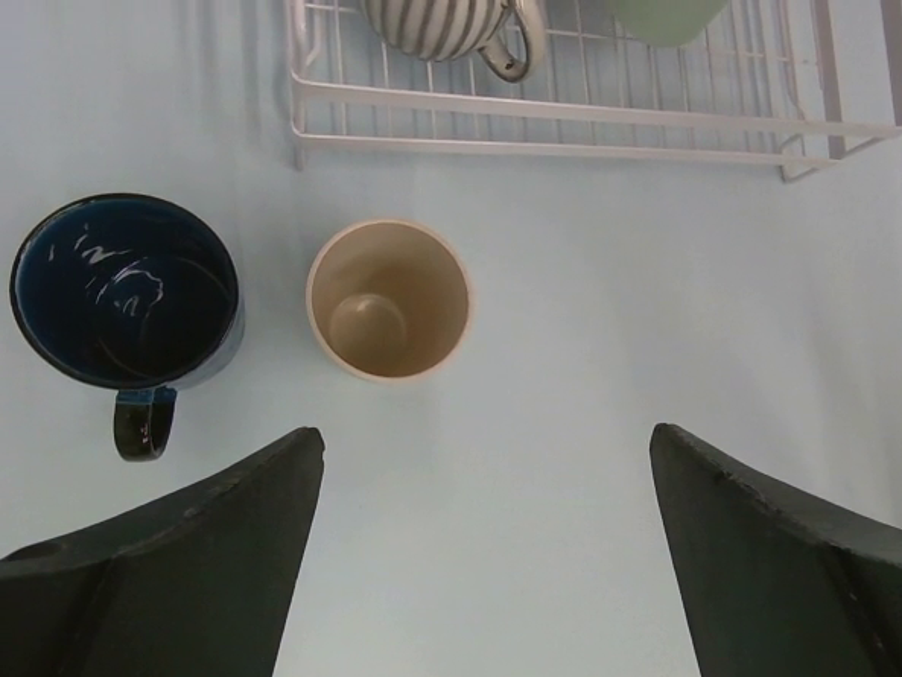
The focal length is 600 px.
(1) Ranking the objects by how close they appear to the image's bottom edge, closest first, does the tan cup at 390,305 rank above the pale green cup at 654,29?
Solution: yes
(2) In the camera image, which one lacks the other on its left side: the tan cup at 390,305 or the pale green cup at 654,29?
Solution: the tan cup
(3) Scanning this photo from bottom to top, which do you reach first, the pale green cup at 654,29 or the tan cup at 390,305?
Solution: the tan cup
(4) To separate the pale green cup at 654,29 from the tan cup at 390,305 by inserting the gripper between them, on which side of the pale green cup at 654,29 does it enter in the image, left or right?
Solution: left
